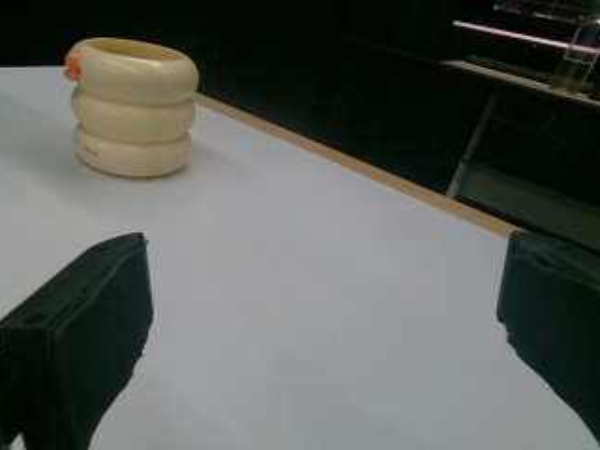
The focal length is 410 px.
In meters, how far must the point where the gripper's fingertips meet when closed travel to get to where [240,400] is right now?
0.111

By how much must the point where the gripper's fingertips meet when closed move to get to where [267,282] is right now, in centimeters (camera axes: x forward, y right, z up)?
(15.4, -2.7, -3.1)

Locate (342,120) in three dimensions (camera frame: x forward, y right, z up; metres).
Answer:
(1.669, 0.171, 0.424)

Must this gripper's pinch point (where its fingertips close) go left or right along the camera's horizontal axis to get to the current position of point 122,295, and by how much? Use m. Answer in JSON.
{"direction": "left", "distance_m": 0.039}

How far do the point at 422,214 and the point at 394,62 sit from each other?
878 millimetres

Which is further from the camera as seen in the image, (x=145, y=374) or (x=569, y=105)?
(x=569, y=105)

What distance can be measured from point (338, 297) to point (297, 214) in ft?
0.357

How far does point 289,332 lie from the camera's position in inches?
9.13

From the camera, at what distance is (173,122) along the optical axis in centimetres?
33.9

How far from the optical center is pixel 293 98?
164.7 centimetres

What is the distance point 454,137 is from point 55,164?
1.544 meters

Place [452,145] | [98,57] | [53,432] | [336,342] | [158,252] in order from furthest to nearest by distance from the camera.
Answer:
[452,145]
[98,57]
[158,252]
[336,342]
[53,432]

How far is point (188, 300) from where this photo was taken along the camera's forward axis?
23.6 centimetres

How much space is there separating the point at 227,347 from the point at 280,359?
0.028 metres

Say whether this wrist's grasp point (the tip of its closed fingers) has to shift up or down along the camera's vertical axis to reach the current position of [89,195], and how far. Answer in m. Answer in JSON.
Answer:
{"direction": "up", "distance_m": 0.029}

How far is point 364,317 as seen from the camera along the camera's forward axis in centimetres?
25.6

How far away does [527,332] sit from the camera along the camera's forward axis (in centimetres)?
8.3

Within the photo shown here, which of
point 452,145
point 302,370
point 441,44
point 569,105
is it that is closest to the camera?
point 302,370

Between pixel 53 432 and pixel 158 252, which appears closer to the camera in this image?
pixel 53 432

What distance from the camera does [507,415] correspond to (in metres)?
0.213

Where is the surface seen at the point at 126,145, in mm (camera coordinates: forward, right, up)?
(331, -143, 66)

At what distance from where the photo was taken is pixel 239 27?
1543 millimetres

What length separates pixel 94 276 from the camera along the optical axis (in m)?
0.071

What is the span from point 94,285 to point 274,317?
0.582 ft

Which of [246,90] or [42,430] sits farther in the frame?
[246,90]

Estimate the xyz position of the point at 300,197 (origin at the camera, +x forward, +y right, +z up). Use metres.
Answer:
(0.388, 0.001, 0.026)
